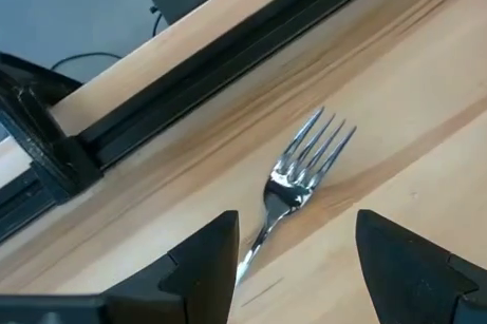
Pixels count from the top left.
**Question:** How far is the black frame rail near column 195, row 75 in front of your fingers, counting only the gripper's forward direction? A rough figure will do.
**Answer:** 88 mm.

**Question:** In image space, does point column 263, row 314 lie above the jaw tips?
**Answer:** No.

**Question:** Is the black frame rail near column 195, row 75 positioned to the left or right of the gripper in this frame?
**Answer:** Left.

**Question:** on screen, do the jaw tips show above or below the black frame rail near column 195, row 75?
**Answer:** Below.

